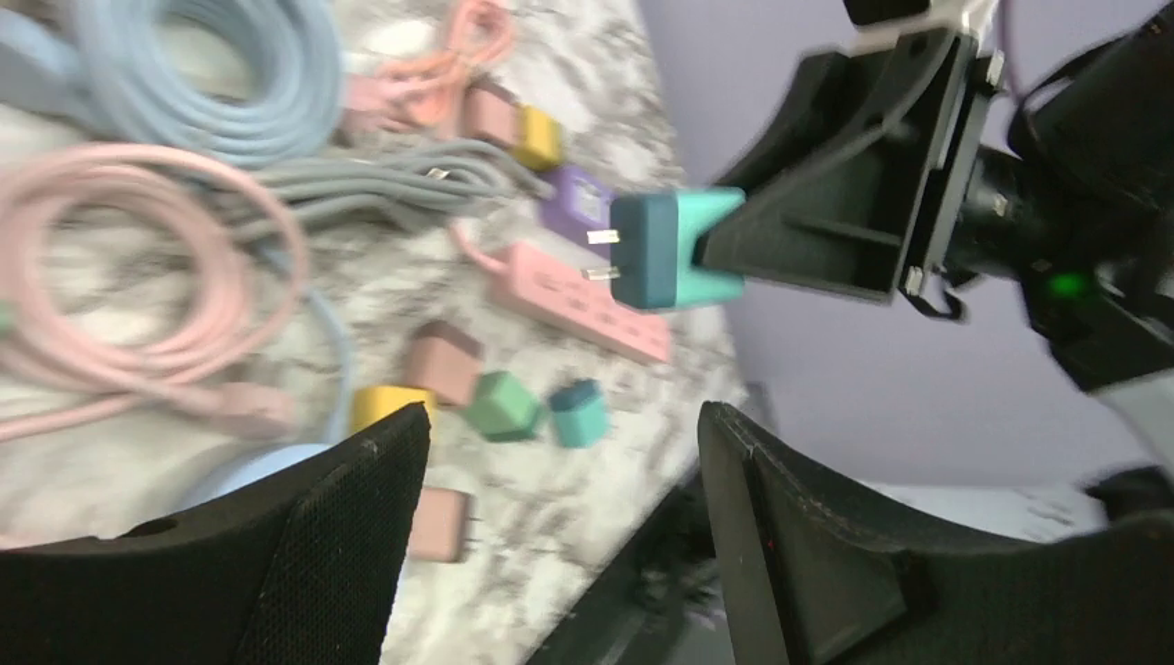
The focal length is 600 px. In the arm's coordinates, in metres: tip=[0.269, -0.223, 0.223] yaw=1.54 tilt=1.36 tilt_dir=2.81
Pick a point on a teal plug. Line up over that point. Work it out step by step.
Teal plug: at (576, 401)
Where the gripper would land: (184, 471)
Offset right in the image ≈ 0.252 m
Offset up in the image ≈ 0.077 m
Image right, in the arm's axes = (cos(yaw), sin(yaw)) = (cos(1.54), sin(1.54)) = (0.031, 1.000)
Image up, in the arm's axes = (-sin(yaw), cos(yaw)) = (-1.000, 0.031)
Move = offset right × image right + offset up × image up = 0.252 × (0.031, 1.000) + 0.077 × (-1.000, 0.031) = (-0.069, 0.254) m
New position = tip + move = (0.269, -0.223) + (-0.069, 0.254) = (0.200, 0.031) m
Distance to move = √((-0.069)² + 0.254²) = 0.263 m
Already lined up (within 0.02 m)? 0.263 ≥ 0.02, so no
